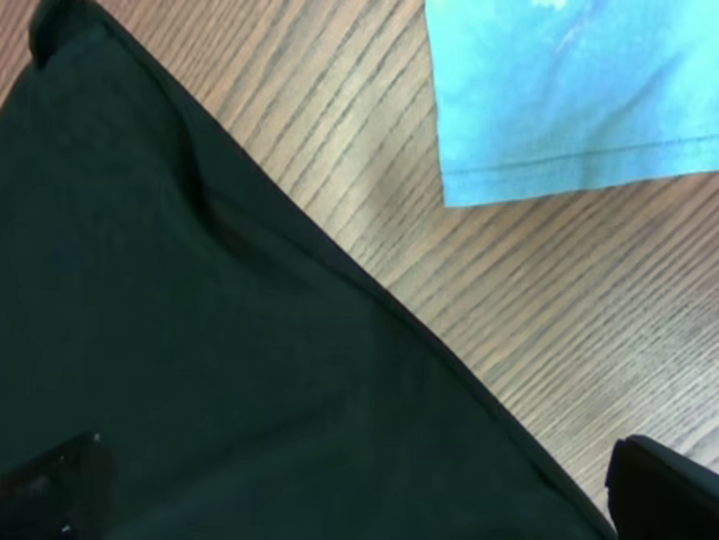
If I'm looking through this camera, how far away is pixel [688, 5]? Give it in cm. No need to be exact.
Looks like 21 cm.
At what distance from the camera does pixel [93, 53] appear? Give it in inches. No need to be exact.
Depth: 10 in.
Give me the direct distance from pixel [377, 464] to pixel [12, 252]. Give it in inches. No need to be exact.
About 10 in, straight-line.
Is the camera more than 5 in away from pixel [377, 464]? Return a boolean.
True
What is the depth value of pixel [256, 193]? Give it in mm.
266 mm from the camera.
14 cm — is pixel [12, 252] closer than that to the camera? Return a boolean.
False
